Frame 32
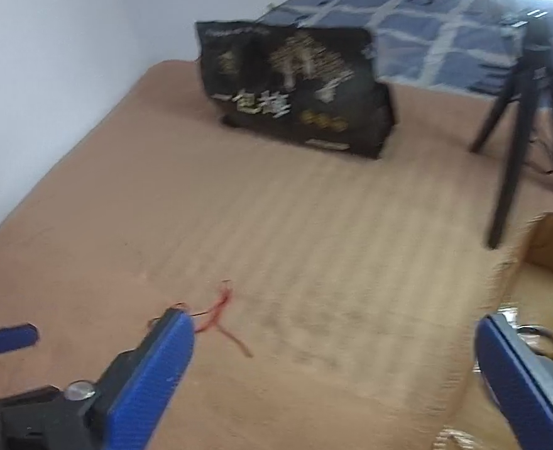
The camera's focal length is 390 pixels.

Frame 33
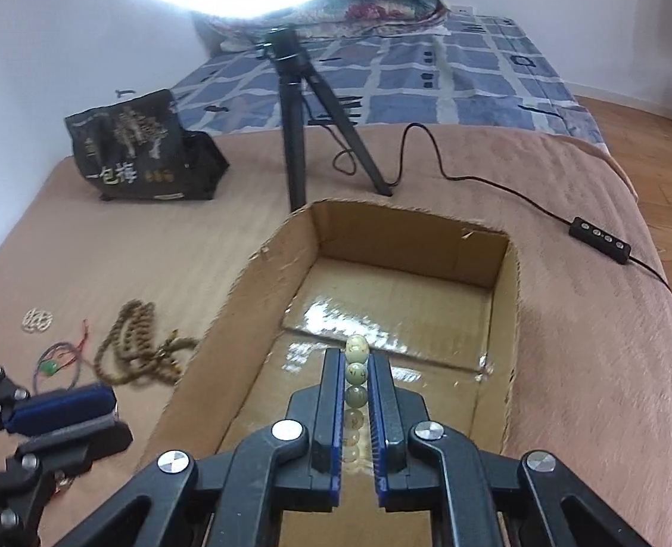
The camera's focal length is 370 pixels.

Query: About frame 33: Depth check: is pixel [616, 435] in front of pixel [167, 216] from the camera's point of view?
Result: yes
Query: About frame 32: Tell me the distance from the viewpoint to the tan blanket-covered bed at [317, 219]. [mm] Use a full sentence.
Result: Seen from the camera, the tan blanket-covered bed at [317, 219] lies at a depth of 370 millimetres.
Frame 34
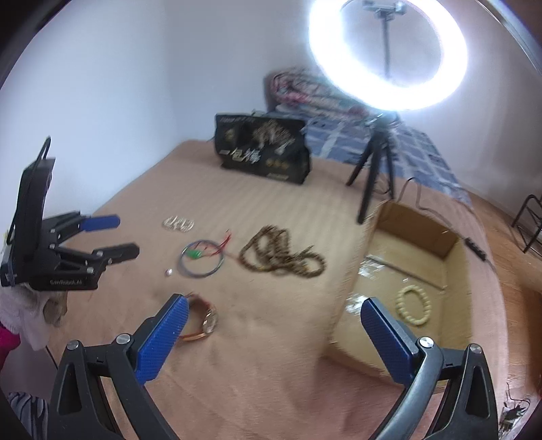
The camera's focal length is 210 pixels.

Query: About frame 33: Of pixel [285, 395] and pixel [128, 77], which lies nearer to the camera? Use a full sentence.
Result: In the depth comparison of pixel [285, 395] and pixel [128, 77], the closer one is pixel [285, 395].
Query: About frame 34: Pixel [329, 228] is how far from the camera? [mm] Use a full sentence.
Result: The scene depth at pixel [329, 228] is 355 millimetres.
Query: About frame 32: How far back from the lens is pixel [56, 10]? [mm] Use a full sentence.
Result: Seen from the camera, pixel [56, 10] lies at a depth of 456 millimetres.
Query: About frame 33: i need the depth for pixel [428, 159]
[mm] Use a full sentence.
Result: The distance from the camera to pixel [428, 159] is 414 millimetres.
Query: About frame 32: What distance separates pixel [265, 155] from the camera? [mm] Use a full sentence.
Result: Seen from the camera, pixel [265, 155] lies at a depth of 451 millimetres.
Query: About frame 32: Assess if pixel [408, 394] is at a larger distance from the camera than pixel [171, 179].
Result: no
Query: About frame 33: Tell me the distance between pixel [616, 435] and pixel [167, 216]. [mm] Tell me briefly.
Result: Straight-line distance, pixel [616, 435] to pixel [167, 216]: 509 millimetres.
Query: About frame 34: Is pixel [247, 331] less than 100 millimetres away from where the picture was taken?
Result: no
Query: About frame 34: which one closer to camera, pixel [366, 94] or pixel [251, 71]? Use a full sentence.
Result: Weighing pixel [366, 94] against pixel [251, 71] for camera distance, the nearer is pixel [366, 94].
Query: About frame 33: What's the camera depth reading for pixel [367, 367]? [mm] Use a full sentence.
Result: The estimated depth of pixel [367, 367] from the camera is 115 millimetres.
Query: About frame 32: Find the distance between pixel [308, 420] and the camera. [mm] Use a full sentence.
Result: In camera coordinates, pixel [308, 420] has a depth of 250 millimetres.
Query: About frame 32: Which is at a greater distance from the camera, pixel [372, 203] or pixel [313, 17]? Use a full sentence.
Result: Of pixel [372, 203] and pixel [313, 17], the one farther from the camera is pixel [313, 17].
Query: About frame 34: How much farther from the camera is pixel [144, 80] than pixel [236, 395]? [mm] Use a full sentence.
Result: The depth gap between pixel [236, 395] and the farther pixel [144, 80] is 215 millimetres.
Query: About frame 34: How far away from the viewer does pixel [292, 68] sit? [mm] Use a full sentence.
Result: Pixel [292, 68] lies at roughly 842 millimetres from the camera.
